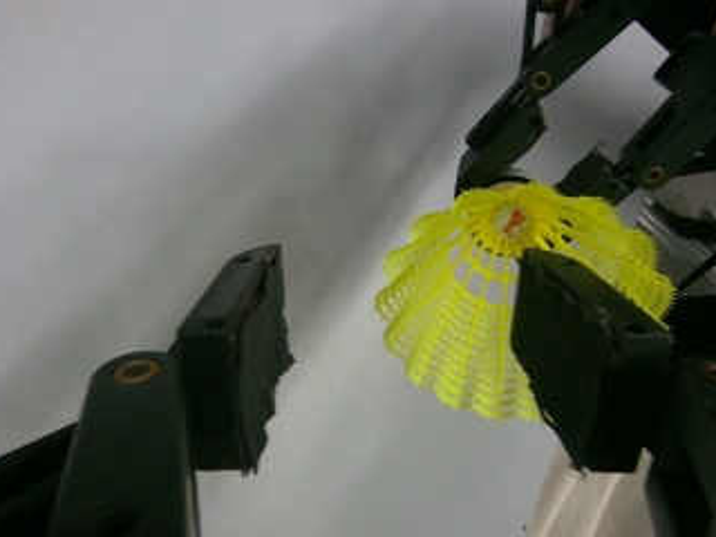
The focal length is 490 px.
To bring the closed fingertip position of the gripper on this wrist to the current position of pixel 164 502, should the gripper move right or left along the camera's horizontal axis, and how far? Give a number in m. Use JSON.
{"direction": "left", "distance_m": 0.029}

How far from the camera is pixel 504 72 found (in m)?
0.339

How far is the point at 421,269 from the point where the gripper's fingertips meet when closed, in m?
0.020

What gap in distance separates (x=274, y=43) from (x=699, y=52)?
0.209 metres

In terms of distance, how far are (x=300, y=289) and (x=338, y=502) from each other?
0.098 m

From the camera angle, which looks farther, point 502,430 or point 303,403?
point 502,430

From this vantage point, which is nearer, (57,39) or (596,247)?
(596,247)

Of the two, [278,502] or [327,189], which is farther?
[327,189]

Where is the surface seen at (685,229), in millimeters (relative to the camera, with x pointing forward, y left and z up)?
(1271, -861, 103)

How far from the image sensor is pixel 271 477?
20.9 centimetres

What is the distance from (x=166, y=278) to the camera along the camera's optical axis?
0.217m

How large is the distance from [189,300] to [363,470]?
4.39 inches

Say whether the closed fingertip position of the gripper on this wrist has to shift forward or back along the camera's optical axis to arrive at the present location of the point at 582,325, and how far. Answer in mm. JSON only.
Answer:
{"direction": "back", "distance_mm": 36}

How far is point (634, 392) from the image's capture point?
7.1cm

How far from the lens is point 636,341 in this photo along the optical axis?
0.069 metres

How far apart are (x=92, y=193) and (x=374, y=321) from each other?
0.144 metres

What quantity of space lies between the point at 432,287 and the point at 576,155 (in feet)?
0.847

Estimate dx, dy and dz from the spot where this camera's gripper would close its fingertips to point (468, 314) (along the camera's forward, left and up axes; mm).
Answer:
(23, -22, -5)

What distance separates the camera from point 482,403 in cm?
12.9

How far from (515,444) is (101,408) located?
23.9 centimetres

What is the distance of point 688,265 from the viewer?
1317 mm

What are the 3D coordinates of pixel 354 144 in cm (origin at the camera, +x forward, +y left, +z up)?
(27.5, 0.2, 7.0)

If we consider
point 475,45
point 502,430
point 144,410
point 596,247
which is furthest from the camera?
point 475,45

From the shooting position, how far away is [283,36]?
0.279m

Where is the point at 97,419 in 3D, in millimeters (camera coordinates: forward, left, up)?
(61, 33, -19)

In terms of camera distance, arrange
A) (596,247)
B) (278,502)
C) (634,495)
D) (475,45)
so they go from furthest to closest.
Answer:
1. (475,45)
2. (634,495)
3. (278,502)
4. (596,247)

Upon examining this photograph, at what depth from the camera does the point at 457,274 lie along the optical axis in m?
0.138
